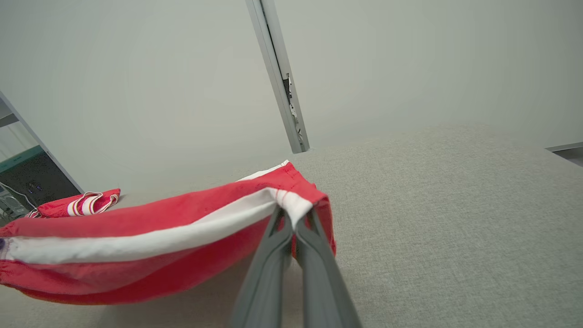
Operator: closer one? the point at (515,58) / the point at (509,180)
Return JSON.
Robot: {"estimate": "point at (509,180)"}
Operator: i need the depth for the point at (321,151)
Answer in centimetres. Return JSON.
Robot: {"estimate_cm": 47.7}
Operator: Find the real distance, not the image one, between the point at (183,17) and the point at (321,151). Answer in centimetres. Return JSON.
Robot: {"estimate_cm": 55.6}
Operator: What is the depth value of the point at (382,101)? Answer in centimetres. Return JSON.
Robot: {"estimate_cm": 70.7}
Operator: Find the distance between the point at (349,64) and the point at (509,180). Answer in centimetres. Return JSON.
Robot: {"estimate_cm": 51.2}
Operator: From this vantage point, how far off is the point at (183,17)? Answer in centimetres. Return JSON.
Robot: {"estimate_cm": 62.9}
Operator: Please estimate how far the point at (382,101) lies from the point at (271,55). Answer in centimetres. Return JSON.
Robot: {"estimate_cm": 37.2}
